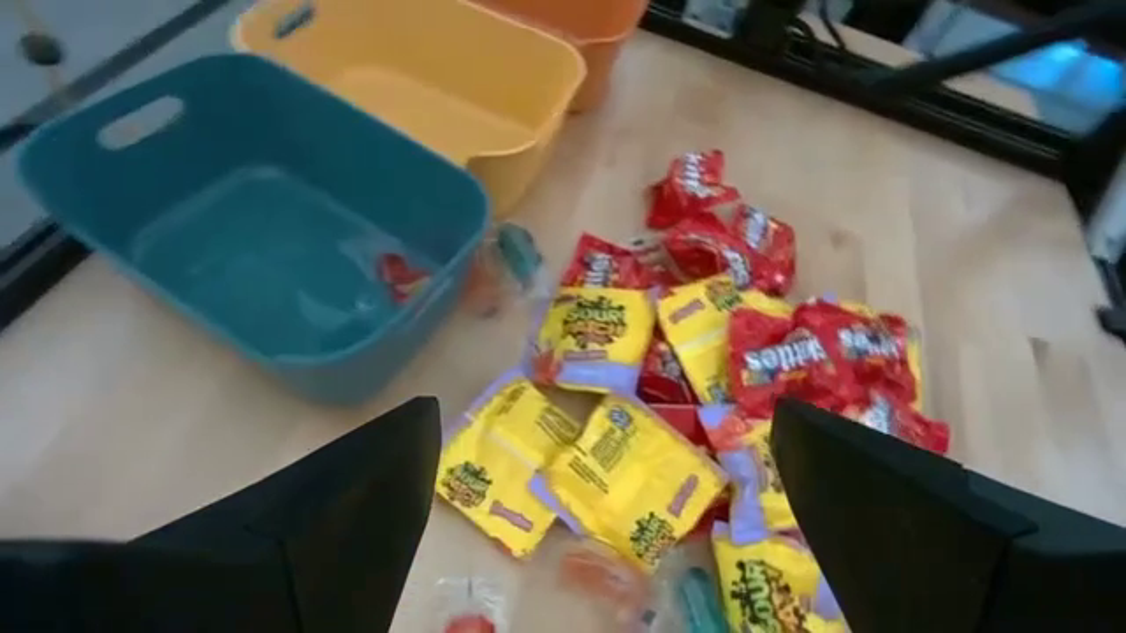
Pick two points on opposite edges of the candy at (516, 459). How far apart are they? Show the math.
Actual size ≈ 7.3 cm
Edges: (469, 517), (558, 410)
Apparent size = √((558 - 469)² + (517 - 410)²) = 139 px
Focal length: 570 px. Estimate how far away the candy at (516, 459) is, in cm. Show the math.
Distance from the camera = focal length · actual size / apparent size = 570 · 7.3 / 139 = 29.9 cm
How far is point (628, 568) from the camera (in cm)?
27.2
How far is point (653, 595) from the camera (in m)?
0.275
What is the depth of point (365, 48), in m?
0.453
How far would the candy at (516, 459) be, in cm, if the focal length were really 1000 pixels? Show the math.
Distance from the camera = focal length · actual size / apparent size = 1000 · 7.3 / 139 = 52.5 cm
